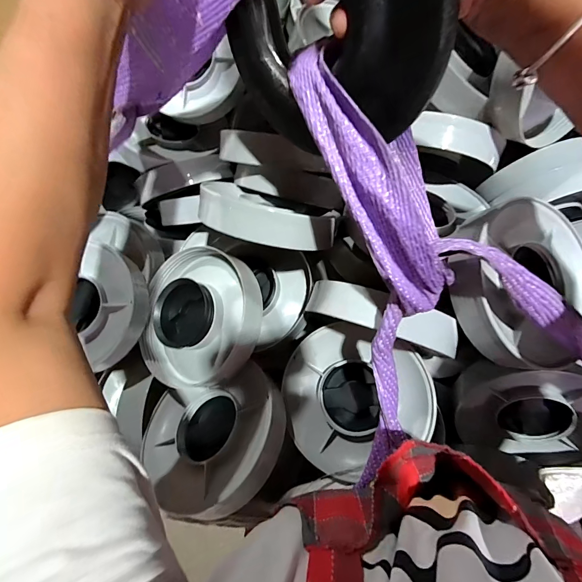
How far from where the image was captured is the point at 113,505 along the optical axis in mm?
148

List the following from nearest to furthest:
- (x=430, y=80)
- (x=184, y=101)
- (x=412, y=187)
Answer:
1. (x=430, y=80)
2. (x=412, y=187)
3. (x=184, y=101)

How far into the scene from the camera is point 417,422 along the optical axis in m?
0.328

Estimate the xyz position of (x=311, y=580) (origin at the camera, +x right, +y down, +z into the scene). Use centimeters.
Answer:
(1.1, 15.2, 17.9)

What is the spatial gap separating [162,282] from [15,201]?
9.34 inches

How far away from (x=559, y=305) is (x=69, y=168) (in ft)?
1.125

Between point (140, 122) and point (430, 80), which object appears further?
point (140, 122)

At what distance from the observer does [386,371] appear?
0.920 ft

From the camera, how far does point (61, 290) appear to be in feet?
0.644

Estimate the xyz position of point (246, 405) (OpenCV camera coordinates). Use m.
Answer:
(-0.045, 0.117, 0.348)

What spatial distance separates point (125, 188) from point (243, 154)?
321 millimetres

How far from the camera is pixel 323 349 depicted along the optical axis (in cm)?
37.5

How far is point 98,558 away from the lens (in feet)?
0.442

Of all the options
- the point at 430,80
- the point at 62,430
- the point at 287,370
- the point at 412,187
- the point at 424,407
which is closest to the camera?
the point at 62,430

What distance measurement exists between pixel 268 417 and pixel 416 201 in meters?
0.241

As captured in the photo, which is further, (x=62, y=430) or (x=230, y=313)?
(x=230, y=313)

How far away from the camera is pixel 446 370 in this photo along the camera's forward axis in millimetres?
390

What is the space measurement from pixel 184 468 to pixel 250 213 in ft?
0.859

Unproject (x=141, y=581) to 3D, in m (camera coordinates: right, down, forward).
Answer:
(-0.062, 0.121, 0.143)

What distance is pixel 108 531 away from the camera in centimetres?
14.1

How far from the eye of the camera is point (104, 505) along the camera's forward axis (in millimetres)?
145

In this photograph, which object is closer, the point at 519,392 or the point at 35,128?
the point at 35,128

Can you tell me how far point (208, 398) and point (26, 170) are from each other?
0.284 m
